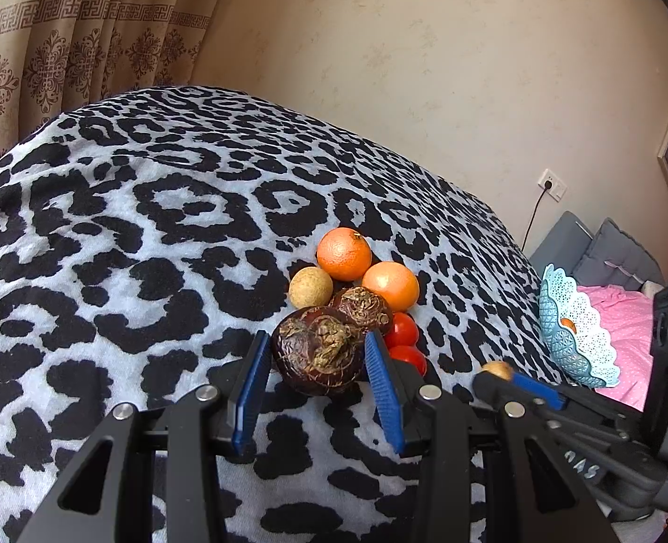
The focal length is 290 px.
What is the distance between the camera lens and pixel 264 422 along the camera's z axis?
0.390 ft

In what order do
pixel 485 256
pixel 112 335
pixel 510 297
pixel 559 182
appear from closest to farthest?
pixel 112 335 < pixel 510 297 < pixel 485 256 < pixel 559 182

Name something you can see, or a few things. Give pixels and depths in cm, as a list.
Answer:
- leopard-print cloth (134,254): 14.4 cm

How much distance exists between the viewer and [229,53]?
0.777 metres

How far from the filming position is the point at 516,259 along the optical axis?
44.7cm

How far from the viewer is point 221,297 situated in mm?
156

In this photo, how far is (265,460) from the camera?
0.344ft

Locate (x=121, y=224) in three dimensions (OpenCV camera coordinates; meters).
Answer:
(-0.140, -0.031, 0.152)

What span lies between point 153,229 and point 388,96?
97.8 centimetres

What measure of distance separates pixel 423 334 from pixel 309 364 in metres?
0.135

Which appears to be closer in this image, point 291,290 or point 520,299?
point 291,290

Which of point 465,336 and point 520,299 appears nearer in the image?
point 465,336

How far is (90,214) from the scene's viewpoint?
0.140m

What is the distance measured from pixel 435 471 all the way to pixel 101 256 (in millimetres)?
186

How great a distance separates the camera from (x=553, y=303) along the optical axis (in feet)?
0.902

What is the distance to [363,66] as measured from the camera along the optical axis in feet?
2.677

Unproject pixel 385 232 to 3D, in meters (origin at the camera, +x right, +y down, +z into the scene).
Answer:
(0.053, -0.040, 0.290)

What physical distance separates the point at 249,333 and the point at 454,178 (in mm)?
1114
